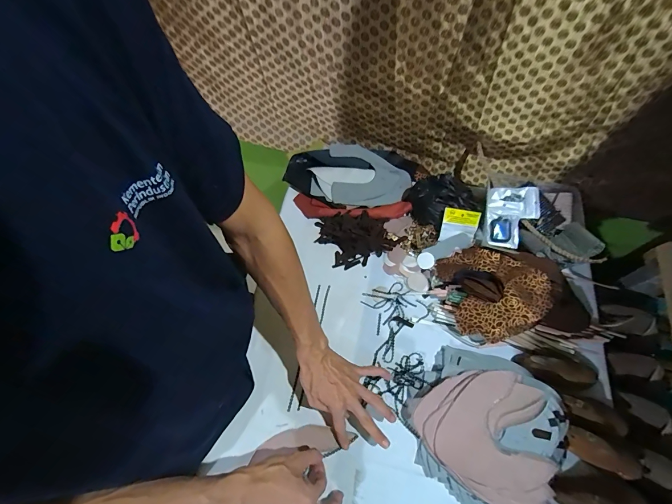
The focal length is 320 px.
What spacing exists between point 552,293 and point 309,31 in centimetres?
66.6

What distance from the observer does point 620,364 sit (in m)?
0.643

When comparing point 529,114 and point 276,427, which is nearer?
point 276,427

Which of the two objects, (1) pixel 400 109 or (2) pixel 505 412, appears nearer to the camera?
(2) pixel 505 412

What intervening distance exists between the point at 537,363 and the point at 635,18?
542 mm

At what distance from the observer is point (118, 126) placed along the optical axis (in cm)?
20.7

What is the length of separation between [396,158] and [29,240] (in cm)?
74.5

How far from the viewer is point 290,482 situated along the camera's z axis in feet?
1.433

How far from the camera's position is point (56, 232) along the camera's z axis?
0.232 m

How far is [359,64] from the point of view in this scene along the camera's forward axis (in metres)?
0.634

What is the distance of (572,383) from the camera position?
57.6 cm

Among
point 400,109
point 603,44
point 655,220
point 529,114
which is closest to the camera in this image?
point 603,44

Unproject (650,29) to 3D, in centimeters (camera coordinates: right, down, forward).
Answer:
(45.3, -32.2, 47.1)

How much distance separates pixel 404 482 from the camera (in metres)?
0.523

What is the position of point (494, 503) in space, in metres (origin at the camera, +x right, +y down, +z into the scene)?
(0.233, 0.369, 0.476)

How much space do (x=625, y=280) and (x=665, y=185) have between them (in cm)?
22.3

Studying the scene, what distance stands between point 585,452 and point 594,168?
55.1 cm

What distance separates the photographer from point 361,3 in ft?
1.797

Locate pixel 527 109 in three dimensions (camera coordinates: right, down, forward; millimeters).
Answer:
(365, -272, 620)

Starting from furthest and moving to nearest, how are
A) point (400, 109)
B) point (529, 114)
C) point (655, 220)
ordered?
1. point (655, 220)
2. point (400, 109)
3. point (529, 114)

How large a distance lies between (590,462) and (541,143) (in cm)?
59.0

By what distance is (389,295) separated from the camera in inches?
26.25

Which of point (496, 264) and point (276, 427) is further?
point (496, 264)
